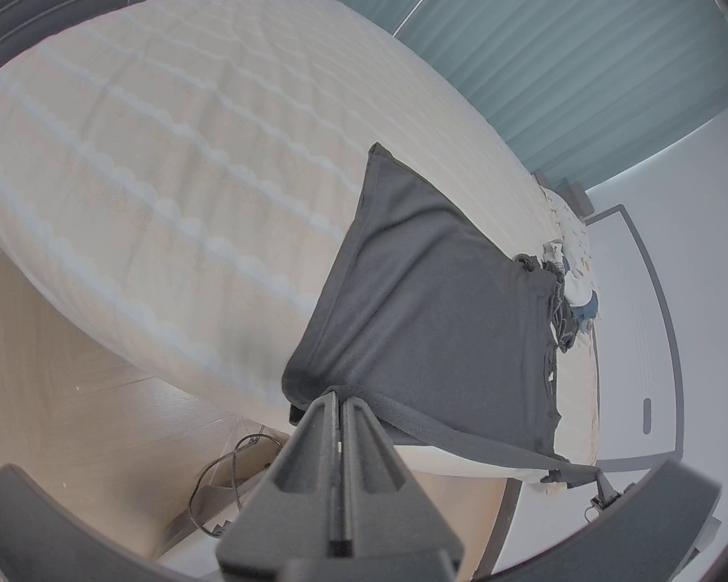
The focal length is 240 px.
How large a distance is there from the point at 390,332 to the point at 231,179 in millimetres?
208

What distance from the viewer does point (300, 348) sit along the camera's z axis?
0.18 m

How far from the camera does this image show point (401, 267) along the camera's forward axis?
0.26 metres

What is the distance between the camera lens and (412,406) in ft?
0.74

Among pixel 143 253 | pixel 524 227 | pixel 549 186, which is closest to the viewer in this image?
pixel 143 253

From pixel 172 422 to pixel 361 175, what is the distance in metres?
0.61

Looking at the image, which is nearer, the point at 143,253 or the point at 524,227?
the point at 143,253

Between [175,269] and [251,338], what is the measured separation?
0.251 feet

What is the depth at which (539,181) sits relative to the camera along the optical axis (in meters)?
1.43

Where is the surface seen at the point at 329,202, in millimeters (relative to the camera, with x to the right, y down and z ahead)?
(-35, -93, 237)

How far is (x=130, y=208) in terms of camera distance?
0.12 m

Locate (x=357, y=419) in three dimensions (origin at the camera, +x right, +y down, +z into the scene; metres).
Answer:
(-0.001, 0.045, 0.078)

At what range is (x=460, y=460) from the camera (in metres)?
0.27

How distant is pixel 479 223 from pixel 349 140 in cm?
30.3

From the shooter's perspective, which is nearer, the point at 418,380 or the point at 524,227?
the point at 418,380

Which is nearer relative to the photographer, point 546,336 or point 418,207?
point 418,207

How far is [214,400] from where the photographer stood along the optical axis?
15.4cm

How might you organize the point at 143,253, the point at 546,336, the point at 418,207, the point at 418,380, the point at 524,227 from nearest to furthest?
1. the point at 143,253
2. the point at 418,380
3. the point at 418,207
4. the point at 546,336
5. the point at 524,227

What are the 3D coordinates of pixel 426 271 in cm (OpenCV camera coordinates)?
(7.7, -2.3, 28.9)

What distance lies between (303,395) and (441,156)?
19.68 inches

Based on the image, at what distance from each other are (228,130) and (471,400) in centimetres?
42.4

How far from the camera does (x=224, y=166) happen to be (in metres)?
0.18

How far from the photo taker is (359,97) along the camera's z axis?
1.152 ft
